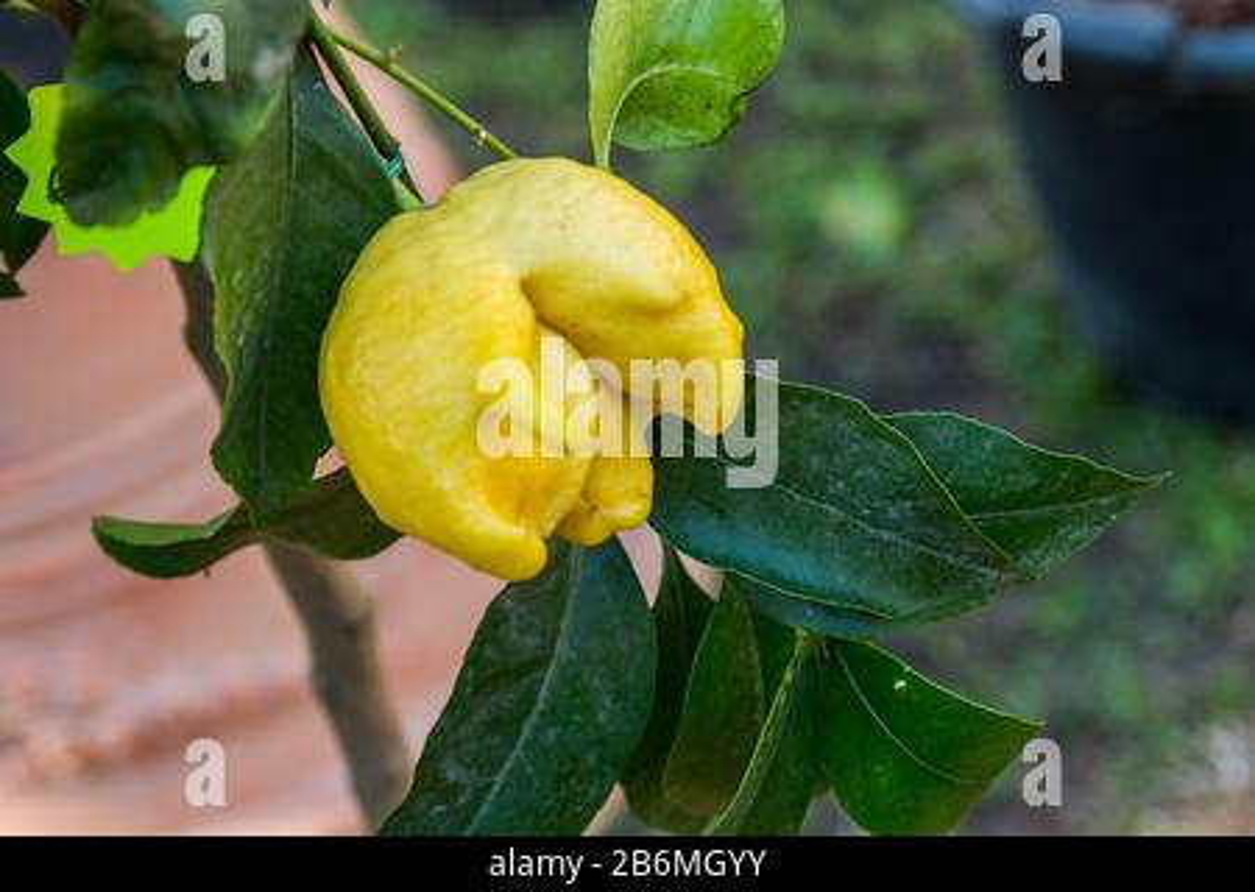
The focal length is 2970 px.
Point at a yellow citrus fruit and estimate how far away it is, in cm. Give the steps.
Position in the image: (506, 310)
Opposite edges: (383, 517), (645, 199)
Size in the image = sqrt((645 - 383)^2 + (517 - 199)^2) = 412 px
Real size ≈ 8.3 cm
Depth = focal length * real size / size in the image = 2970 * 8.3 / 412 = 59.8 cm
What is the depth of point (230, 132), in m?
0.565
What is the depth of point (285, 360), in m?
0.626
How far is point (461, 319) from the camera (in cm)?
58.6
